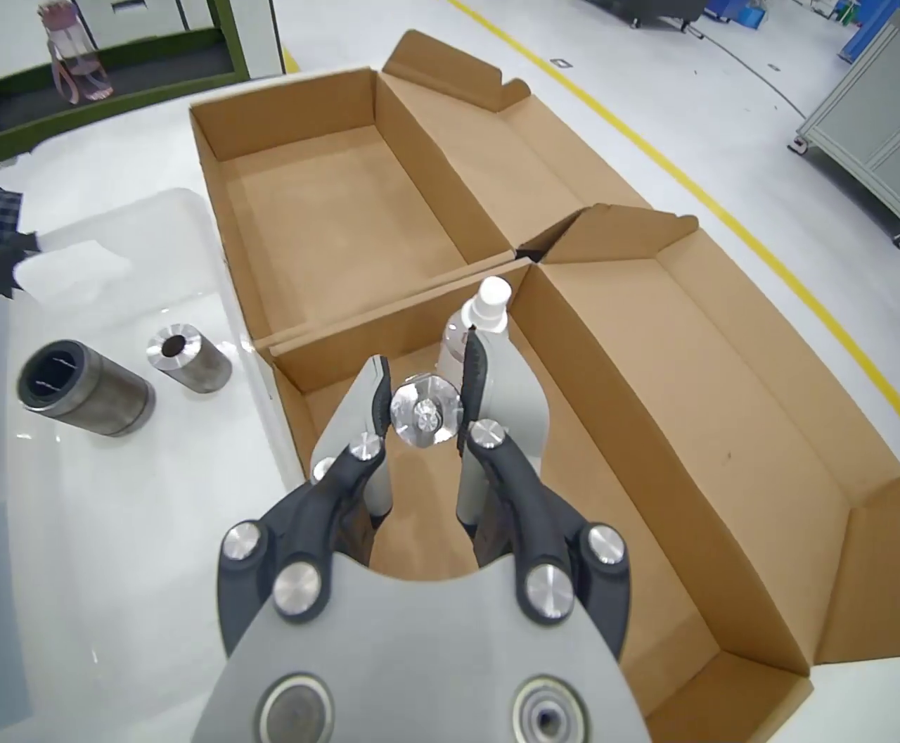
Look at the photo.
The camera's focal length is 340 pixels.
| object width the silver sleeve located at column 188, row 358 | 3.8 cm. |
| the silver sleeve located at column 188, row 358 span | 6.2 cm. |
| the silver sleeve located at column 188, row 358 camera depth | 23.9 cm. |
| farther from camera (the small white spray bottle located at column 491, row 298 vs the dark cylindrical bushing located at column 84, row 395) | The dark cylindrical bushing. |
